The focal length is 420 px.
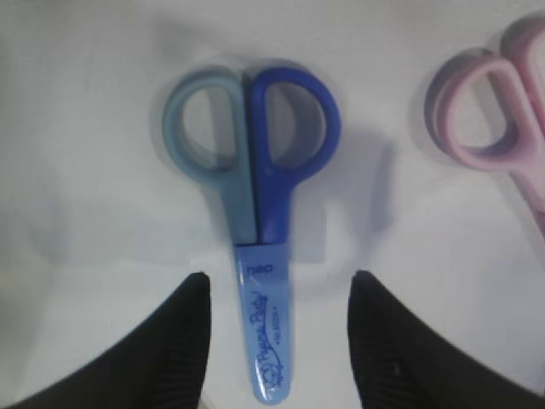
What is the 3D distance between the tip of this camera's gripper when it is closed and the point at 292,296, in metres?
0.03

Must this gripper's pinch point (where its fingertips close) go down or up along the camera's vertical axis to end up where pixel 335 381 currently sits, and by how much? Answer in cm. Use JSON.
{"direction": "down", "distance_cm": 4.1}

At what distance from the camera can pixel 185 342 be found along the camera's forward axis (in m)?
0.09

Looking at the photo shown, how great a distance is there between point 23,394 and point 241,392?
0.274 ft

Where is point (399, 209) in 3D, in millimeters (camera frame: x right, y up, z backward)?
(42, -6, -138)

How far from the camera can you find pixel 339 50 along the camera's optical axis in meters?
0.12

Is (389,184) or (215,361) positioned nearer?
(389,184)

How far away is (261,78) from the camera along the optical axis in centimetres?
12.0

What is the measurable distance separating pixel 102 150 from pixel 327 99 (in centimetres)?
7.1

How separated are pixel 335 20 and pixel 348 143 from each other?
36 mm

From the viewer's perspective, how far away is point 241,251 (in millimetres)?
135

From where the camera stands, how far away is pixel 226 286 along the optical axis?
14.7 centimetres

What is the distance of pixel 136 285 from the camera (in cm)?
14.6

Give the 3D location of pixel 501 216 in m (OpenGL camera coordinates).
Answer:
(0.075, -0.008, -0.139)

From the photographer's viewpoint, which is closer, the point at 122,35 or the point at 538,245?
the point at 122,35

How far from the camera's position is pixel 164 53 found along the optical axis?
0.399ft

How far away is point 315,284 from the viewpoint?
0.481 ft

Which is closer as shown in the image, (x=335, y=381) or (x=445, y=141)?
(x=445, y=141)

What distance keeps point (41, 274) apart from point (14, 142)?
0.151 ft

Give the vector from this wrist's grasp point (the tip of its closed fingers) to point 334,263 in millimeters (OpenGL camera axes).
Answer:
(19, 6, -24)

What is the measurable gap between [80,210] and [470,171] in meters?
0.13

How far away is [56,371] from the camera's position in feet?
0.52

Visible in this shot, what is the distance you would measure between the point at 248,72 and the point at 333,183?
0.04 metres

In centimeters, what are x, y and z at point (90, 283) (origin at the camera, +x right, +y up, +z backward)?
(-6.3, -3.2, -14.6)

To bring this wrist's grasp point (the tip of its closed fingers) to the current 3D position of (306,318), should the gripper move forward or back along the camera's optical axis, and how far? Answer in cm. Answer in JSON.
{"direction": "forward", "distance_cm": 3.1}
